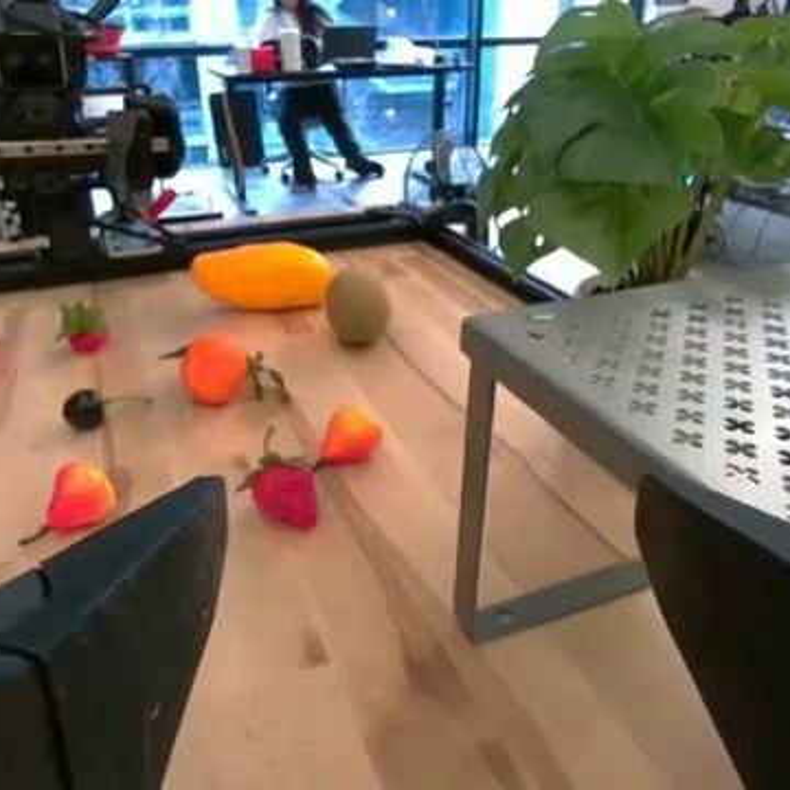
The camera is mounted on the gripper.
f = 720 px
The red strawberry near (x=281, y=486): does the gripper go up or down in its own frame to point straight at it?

You'd move down.

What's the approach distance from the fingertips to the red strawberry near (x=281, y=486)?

Approx. 21.2 centimeters.

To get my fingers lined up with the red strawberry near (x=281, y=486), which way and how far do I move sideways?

Around 5.9 centimeters to the left.

